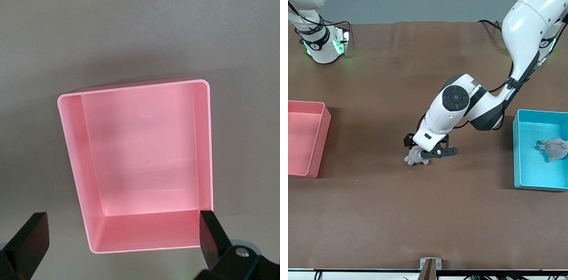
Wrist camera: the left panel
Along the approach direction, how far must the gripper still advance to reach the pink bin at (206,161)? 298 mm
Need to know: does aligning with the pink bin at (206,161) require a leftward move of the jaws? no
